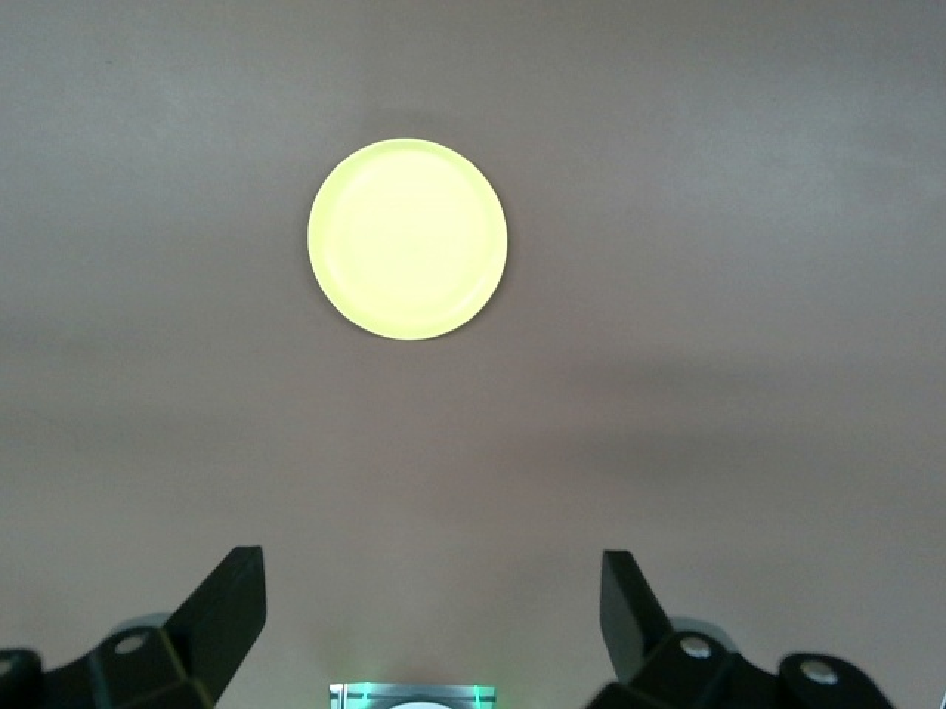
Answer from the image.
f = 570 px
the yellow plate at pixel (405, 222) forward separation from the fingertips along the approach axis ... 40 cm
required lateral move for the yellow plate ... Left
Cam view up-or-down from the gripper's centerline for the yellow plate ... Up
